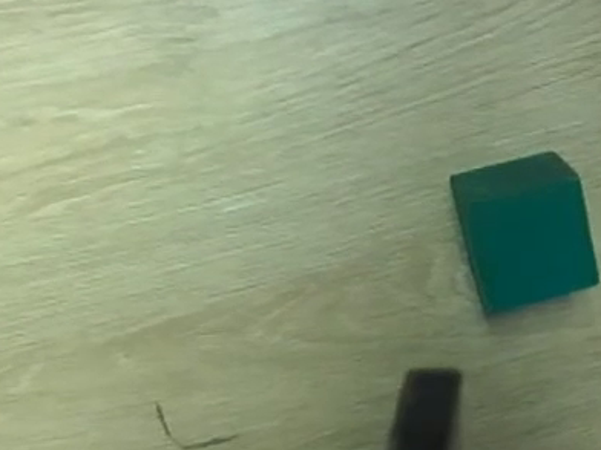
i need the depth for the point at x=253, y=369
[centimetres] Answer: around 52.8 cm
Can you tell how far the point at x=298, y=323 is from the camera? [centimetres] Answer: around 52.3 cm
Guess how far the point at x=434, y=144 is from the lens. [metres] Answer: around 0.503 m
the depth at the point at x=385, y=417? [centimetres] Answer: around 53.6 cm
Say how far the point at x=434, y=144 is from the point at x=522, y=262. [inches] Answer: around 2.7 in
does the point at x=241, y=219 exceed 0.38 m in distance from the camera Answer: yes
